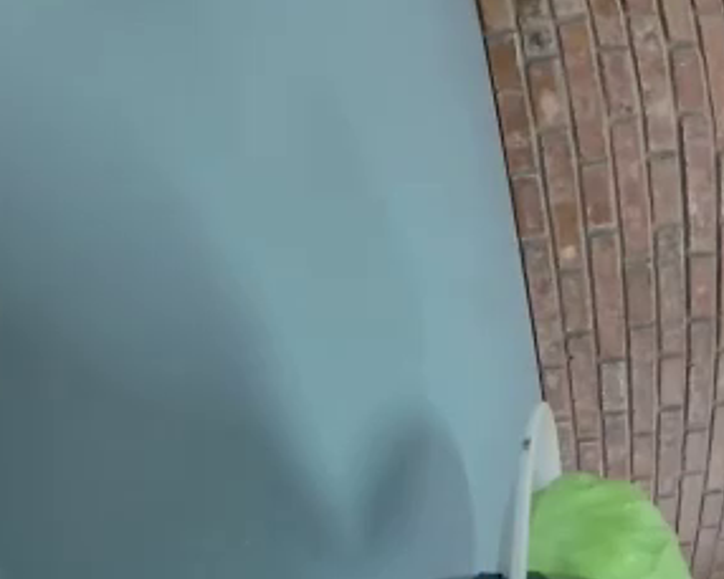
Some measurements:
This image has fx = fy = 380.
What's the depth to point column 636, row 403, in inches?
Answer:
22.2 in
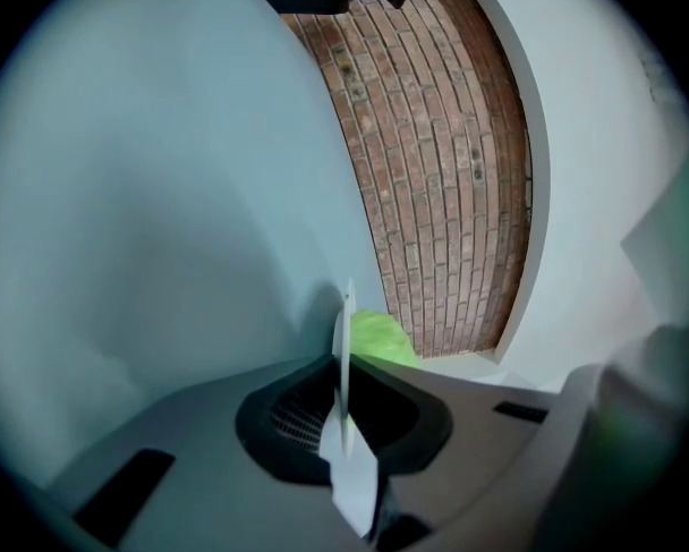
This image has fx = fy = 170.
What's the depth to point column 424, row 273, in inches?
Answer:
27.3 in
